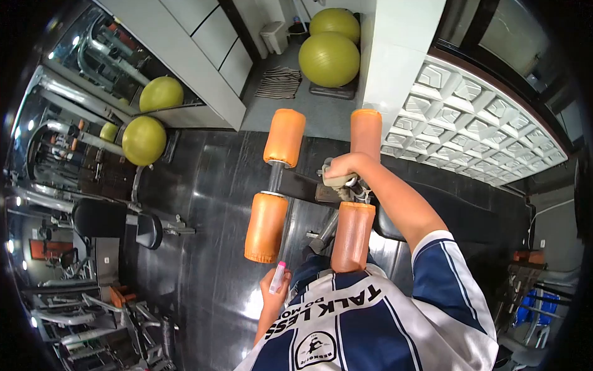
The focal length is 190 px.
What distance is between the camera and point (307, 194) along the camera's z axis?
745mm

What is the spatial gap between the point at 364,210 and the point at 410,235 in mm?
273

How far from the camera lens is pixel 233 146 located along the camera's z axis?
163.5 cm

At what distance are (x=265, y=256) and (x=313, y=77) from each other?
1.31 metres

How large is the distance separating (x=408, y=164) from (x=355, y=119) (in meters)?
0.97

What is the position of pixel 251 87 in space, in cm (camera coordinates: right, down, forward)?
(-46.2, -100.5, 175.8)

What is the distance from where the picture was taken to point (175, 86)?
1.47 metres

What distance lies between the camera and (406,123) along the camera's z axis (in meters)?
0.92

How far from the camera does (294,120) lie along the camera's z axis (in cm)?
67.9

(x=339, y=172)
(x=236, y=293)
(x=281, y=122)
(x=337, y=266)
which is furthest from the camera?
(x=236, y=293)

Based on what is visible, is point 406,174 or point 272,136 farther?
point 406,174

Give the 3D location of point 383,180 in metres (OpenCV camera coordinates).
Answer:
(0.178, -0.012, 0.368)

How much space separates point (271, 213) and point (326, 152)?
3.308 feet

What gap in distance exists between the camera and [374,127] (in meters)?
0.63

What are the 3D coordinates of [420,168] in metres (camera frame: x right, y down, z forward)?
(1.020, -0.154, 1.346)

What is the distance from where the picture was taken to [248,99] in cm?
173.7

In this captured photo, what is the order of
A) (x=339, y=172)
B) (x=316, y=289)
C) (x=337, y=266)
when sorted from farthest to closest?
1. (x=337, y=266)
2. (x=339, y=172)
3. (x=316, y=289)

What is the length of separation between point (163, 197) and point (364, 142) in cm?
197.5

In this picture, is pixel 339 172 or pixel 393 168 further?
pixel 393 168

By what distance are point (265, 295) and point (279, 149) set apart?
47.6 centimetres

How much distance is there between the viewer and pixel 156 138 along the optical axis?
145.0 cm

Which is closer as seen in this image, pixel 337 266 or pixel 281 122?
pixel 337 266

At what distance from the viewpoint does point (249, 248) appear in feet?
2.04
